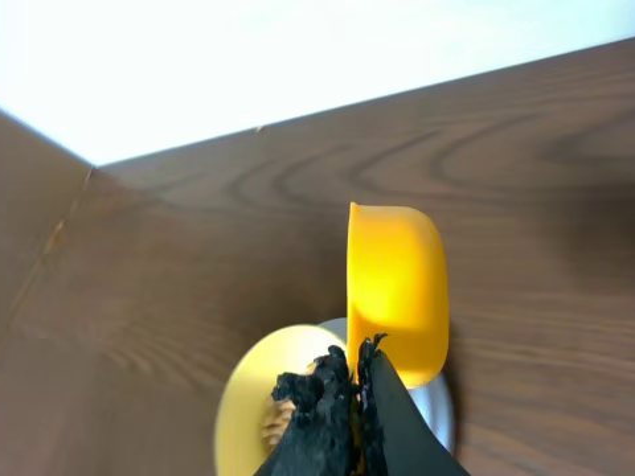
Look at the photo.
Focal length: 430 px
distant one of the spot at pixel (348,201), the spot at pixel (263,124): the spot at pixel (263,124)
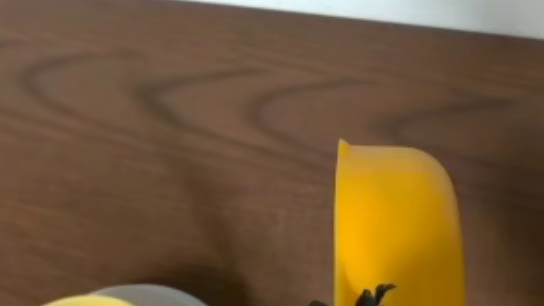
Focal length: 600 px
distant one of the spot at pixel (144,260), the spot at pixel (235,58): the spot at pixel (235,58)
